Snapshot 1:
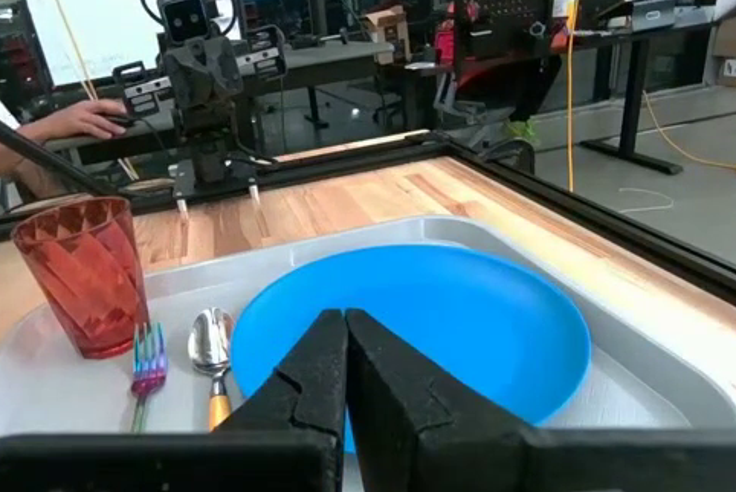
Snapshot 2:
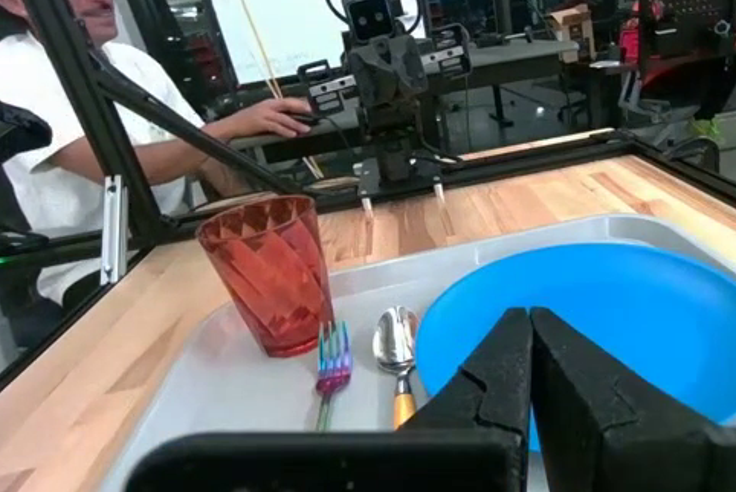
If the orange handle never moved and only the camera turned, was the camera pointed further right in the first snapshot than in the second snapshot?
yes
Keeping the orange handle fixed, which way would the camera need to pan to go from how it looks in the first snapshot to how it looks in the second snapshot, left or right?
left
